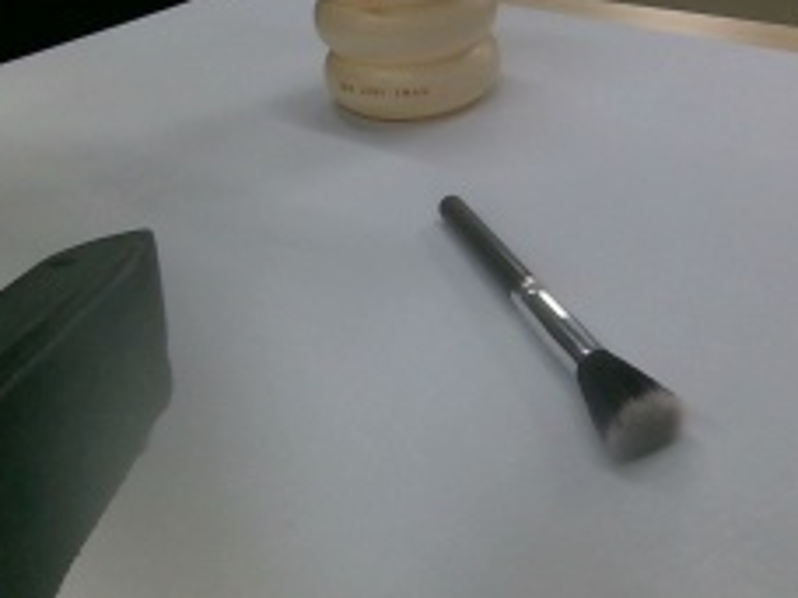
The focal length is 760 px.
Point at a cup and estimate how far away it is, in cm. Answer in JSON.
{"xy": [404, 15], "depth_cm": 38.3}
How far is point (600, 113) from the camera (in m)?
0.41
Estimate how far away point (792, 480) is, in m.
0.20
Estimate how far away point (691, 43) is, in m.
0.48
